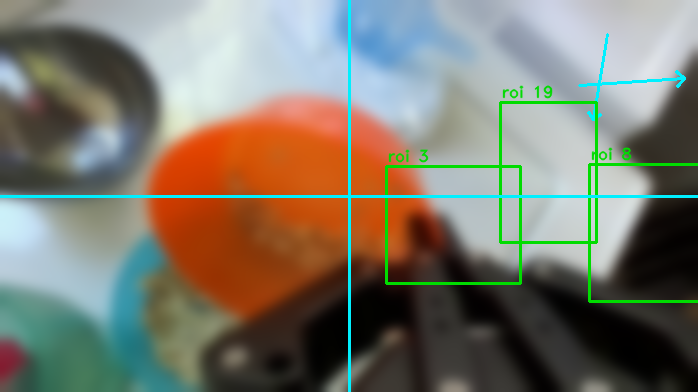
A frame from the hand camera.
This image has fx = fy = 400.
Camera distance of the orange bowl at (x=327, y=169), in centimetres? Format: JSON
{"value_cm": 18.5}
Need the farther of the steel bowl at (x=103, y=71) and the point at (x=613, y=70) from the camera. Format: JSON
{"value": "point at (x=613, y=70)"}
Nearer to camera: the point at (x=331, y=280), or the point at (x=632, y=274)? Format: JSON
{"value": "point at (x=331, y=280)"}
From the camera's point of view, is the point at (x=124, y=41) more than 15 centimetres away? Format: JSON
{"value": true}
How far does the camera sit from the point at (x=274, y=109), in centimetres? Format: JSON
{"value_cm": 13.6}
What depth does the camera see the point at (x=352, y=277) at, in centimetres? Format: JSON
{"value_cm": 11.4}
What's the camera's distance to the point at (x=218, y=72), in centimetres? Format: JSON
{"value_cm": 34.8}
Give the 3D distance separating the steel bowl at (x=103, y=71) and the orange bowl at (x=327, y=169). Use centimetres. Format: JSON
{"value_cm": 20.0}
